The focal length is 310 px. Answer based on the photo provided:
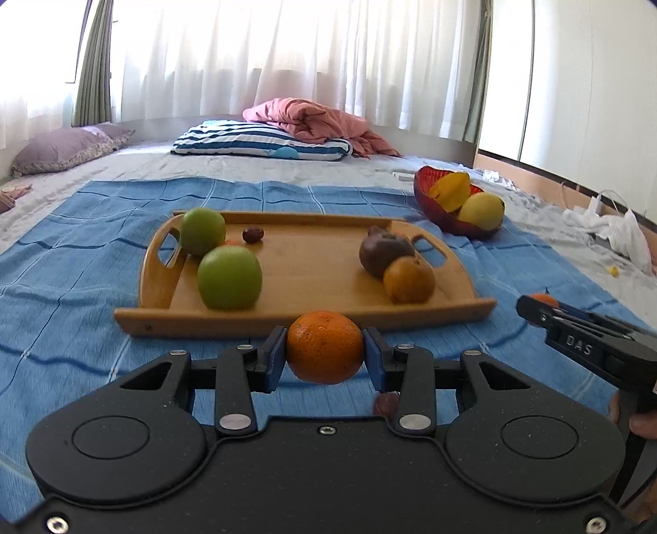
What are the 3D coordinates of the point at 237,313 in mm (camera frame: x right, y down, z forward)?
(-72, 45, 237)

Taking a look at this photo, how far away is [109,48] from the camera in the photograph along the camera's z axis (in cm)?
101.6

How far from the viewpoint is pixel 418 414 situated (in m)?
0.06

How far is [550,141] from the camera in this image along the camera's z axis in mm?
1073

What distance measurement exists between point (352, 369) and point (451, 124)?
6.436 feet

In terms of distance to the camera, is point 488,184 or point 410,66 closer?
point 488,184

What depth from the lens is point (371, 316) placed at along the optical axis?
0.871 feet

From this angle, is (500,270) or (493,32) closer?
(500,270)

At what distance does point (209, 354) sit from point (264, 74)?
5.286ft

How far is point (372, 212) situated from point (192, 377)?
1.737 feet

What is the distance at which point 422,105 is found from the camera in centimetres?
163.1

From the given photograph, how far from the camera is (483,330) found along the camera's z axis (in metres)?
0.29

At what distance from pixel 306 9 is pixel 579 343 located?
1824 mm

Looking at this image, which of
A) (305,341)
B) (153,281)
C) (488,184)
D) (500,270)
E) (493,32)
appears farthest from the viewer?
(493,32)

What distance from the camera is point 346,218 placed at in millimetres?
486

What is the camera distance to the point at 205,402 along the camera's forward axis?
0.18m

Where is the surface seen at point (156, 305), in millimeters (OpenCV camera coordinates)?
(-153, 43, 241)

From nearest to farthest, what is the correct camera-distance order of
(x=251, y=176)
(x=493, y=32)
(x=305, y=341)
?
(x=305, y=341)
(x=251, y=176)
(x=493, y=32)

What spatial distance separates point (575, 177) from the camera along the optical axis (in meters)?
0.96

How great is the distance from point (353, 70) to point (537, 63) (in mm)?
1011

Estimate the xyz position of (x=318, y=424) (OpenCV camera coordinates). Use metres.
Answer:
(-0.002, 0.037, 0.061)

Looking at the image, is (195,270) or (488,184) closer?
(195,270)

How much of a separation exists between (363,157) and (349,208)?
0.86 metres
